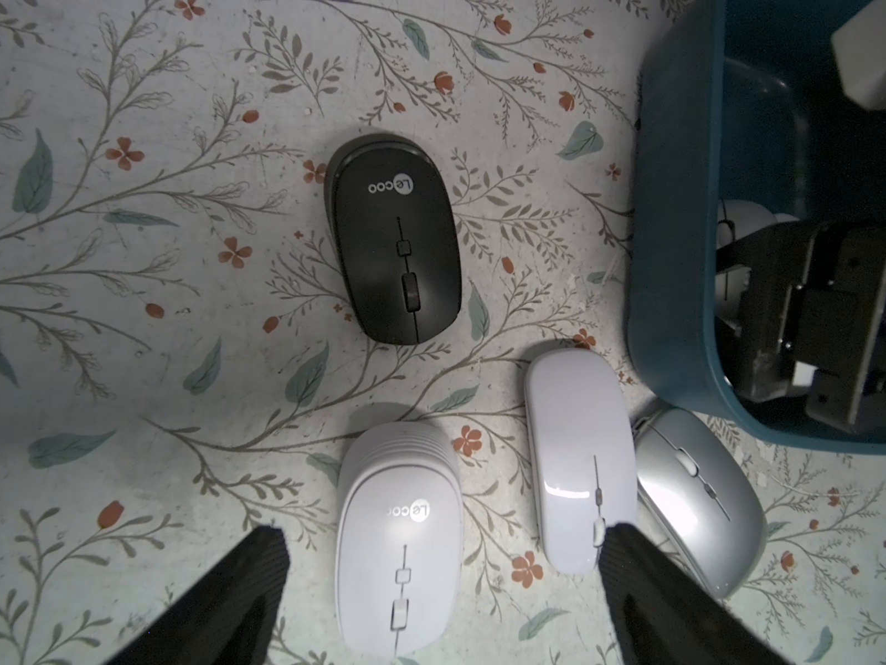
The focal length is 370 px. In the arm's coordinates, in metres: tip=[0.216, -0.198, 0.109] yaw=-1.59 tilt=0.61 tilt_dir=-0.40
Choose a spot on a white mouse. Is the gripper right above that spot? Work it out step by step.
White mouse: at (400, 486)
Where the gripper would land: (397, 472)
Offset right in the picture ≈ 0.001 m
Offset up in the picture ≈ -0.005 m
Picture right, in the arm's axes = (cos(yaw), sin(yaw)) = (cos(-1.59), sin(-1.59)) = (-0.019, -1.000)
Picture up, in the arm's axes = (-sin(yaw), cos(yaw)) = (1.000, -0.019)
Move = offset right · picture right + offset up · picture up = 0.001 · (-0.019, -1.000) + (-0.005) · (1.000, -0.019) = (-0.005, -0.001) m
Target = tip + move = (0.216, -0.198) + (-0.005, -0.001) = (0.211, -0.199) m
Distance to move = √((-0.005)² + (-0.001)²) = 0.005 m
Lined up (within 0.02 m)? 0.005 < 0.02, so yes
